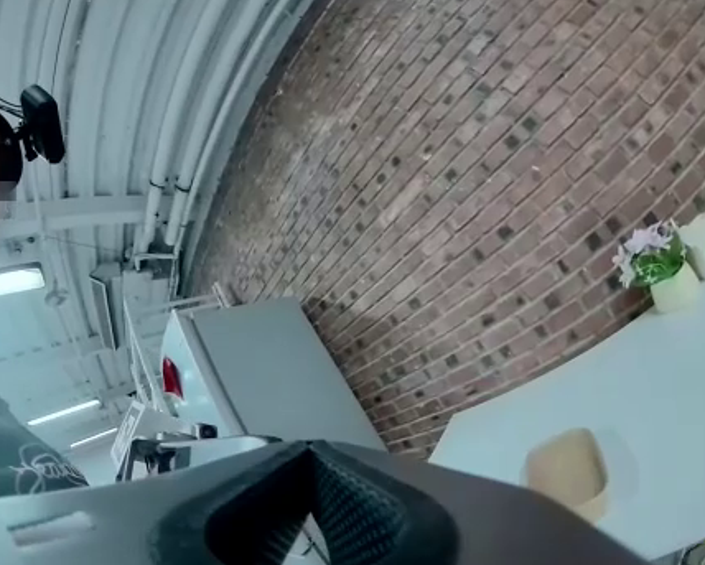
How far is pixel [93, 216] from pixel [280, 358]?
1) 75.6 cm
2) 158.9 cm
2
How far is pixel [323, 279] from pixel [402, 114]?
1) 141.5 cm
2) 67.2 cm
2
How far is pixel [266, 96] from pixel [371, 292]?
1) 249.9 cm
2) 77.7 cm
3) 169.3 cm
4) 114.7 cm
4
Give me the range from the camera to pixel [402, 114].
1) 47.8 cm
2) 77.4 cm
2
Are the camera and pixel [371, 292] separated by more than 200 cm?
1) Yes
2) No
2
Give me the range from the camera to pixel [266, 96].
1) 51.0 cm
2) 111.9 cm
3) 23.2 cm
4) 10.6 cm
2
